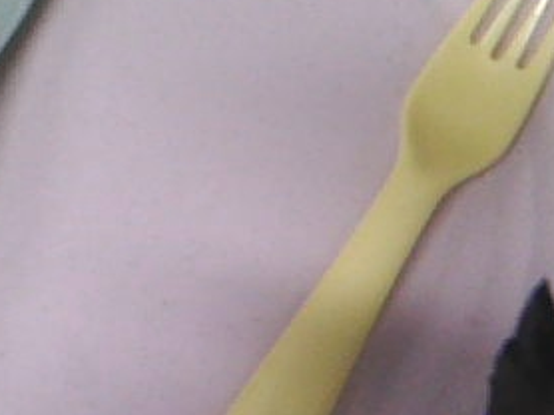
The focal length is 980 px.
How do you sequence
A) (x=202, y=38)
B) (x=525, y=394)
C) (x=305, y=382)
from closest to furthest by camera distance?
(x=525, y=394), (x=305, y=382), (x=202, y=38)

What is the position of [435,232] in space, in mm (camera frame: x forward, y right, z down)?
(229, 36, 6)

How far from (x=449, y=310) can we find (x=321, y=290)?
0.029m

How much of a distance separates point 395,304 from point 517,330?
2.8 centimetres

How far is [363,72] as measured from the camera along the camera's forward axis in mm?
236

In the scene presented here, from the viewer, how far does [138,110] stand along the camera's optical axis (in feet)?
0.779

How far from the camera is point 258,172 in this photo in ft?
0.766

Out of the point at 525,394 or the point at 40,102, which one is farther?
the point at 40,102

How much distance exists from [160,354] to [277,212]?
43 mm

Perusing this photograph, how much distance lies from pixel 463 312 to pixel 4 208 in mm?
111

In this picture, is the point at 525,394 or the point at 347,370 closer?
the point at 525,394

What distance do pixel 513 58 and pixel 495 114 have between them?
0.013 m

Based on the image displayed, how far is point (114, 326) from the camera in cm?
22.9

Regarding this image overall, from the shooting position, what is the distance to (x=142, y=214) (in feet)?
0.765

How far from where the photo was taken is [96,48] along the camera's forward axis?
24.0 centimetres

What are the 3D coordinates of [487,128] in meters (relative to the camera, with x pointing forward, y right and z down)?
(0.227, 0.048, -0.018)

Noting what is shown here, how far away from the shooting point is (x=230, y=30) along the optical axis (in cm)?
23.9

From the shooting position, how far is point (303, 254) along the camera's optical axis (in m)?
0.230

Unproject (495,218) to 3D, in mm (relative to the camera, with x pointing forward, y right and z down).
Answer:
(229, 50, 2)

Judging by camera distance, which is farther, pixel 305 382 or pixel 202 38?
pixel 202 38

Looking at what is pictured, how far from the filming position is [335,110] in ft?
0.770

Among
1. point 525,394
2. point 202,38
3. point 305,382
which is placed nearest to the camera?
point 525,394

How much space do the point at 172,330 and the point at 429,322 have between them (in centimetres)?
5.9
